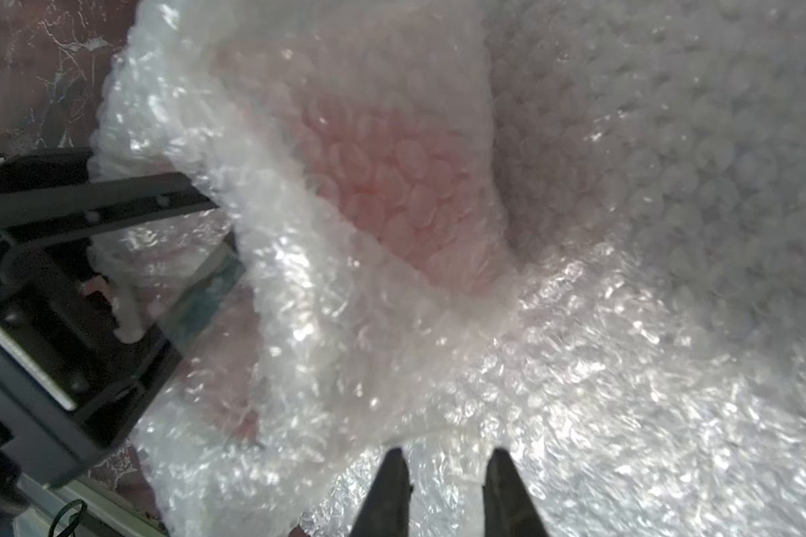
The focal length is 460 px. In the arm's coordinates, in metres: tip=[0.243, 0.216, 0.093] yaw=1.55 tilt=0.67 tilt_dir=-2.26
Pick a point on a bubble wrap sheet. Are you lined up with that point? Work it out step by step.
Bubble wrap sheet: pixel (628, 109)
Spot straight below the gripper: (561, 354)
Gap right in the image: about 0.020 m
Gap up in the image: about 0.076 m
Image right, in the arm's axes = (cos(yaw), sin(yaw)) = (cos(1.55), sin(1.55)) = (0.021, 1.000)
Image up, in the arm's axes = (-sin(yaw), cos(yaw)) = (-1.000, 0.021)
Move = gap right * image right + gap up * image up = 0.020 * (0.021, 1.000) + 0.076 * (-1.000, 0.021) = (-0.076, 0.022) m
New position = tip + move = (0.243, 0.216) + (-0.076, 0.022) = (0.167, 0.238) m
Distance to move = sqrt((-0.076)^2 + 0.022^2) = 0.079 m
Lined up (within 0.02 m)? 0.079 >= 0.02, so no
